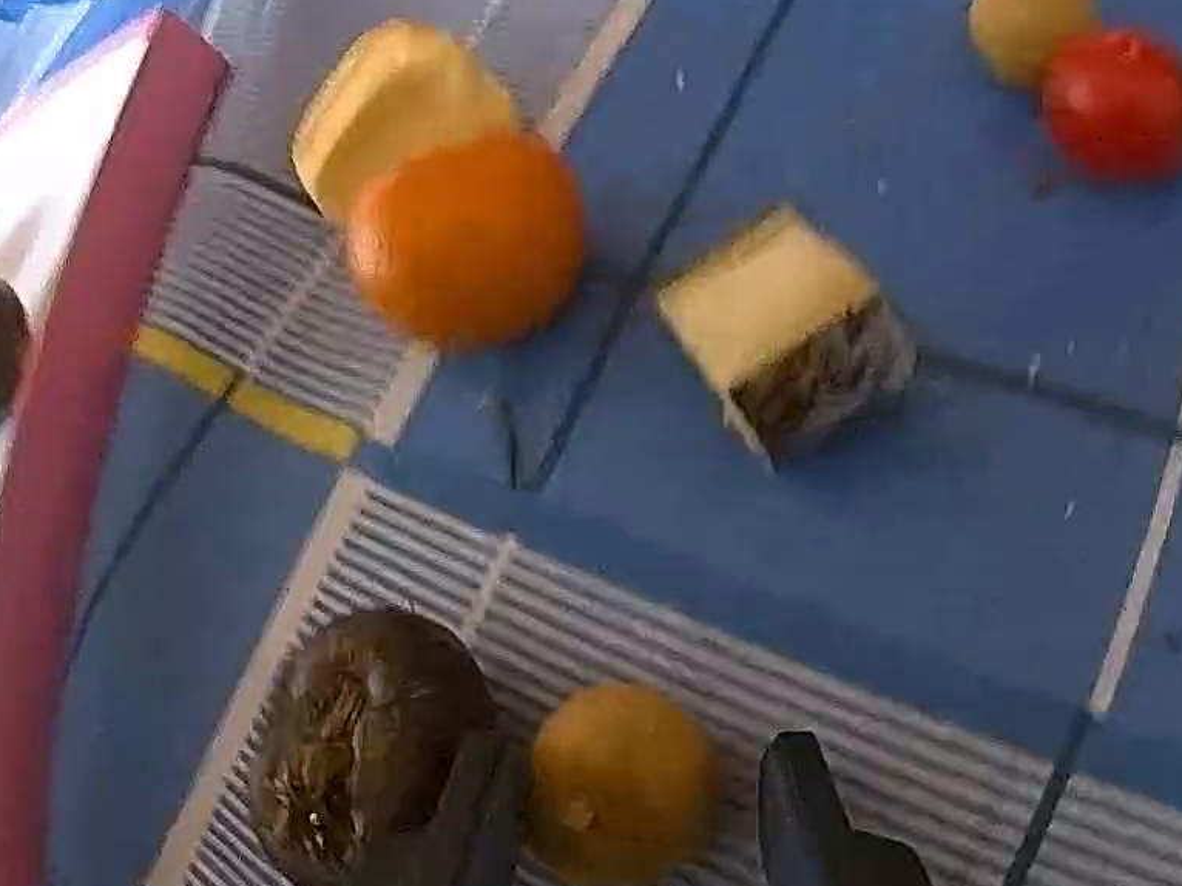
If the cut chunk were moved slightly rightward in the frame, would it get farther from the dark hairy fruit located at (366, 741) in the image?
=> yes
Would the cut chunk have to move leftward in the picture to reach its centre?
=> yes
Suppose the image were accidentally flipped horizontally. Would the red fruit located at (1117, 104) then show up to the right or left of the dark hairy fruit located at (366, 741)?
=> left
An instruction says 'move ___ from the small yellow-brown ball located at (624, 783) to reach the little tan ball located at (1030, 19)' in the camera's view. Which word would make it wrong, right or left?
=> left
If this photo were rotated a quarter turn counterclockwise, would the small yellow-brown ball located at (624, 783) end up above or below the red fruit located at (1117, 104)?
=> below
